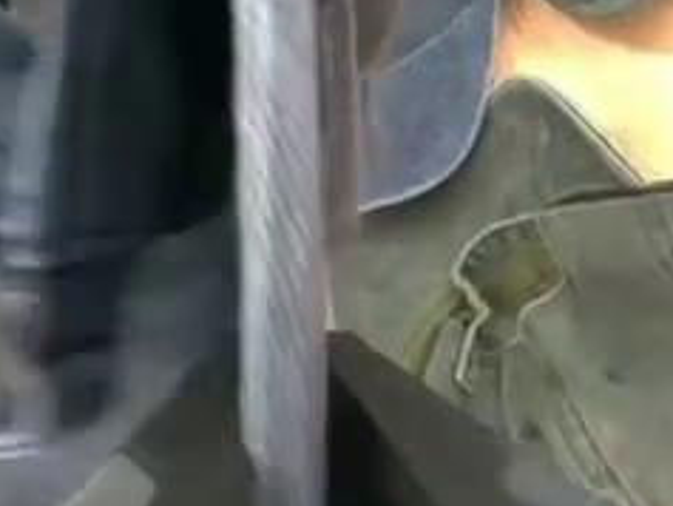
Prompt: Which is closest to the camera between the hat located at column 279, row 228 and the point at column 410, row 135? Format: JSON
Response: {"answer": "hat located at column 279, row 228"}

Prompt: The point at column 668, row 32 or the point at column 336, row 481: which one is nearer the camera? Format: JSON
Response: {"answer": "point at column 336, row 481"}

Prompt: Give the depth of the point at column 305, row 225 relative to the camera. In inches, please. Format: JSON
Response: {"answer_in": 3.1}

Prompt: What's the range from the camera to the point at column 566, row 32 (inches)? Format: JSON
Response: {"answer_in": 19.1}

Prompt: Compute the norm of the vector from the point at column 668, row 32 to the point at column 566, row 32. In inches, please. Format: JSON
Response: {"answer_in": 2.3}

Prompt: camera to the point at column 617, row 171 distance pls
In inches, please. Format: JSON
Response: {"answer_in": 15.7}

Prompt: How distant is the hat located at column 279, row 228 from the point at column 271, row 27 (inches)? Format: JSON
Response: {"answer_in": 0.7}

